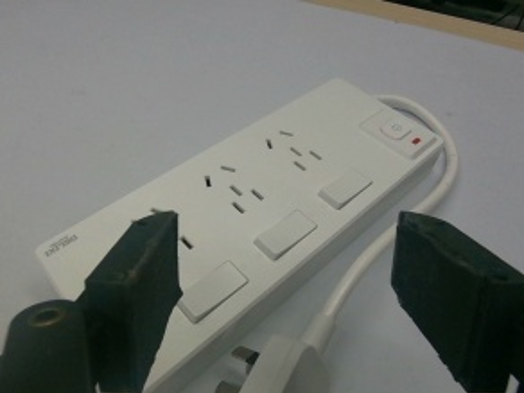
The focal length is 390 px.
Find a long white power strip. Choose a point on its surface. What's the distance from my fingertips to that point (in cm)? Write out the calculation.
Where the fingertips would meet: pixel (281, 237), depth ≈ 11.2 cm
Long white power strip: pixel (248, 201), depth ≈ 19.5 cm
Ahead = object depth − fingertip depth = 19.5 − 11.2 = 8.3 cm
Right of the fingertips ≈ -1.0 cm
Down from the fingertips ≈ -1.3 cm
Total distance = √(ahead² + right² + down²) = √(8.3² + (-1.0)² + (-1.3)²) = 8.5 cm
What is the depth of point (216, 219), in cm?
18.7
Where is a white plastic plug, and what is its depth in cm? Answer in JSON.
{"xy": [275, 388], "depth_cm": 13.1}
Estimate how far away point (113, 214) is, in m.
0.19
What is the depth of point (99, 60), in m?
0.31
